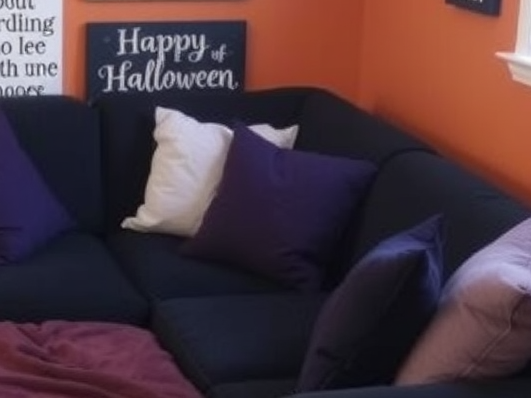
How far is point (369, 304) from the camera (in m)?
2.436
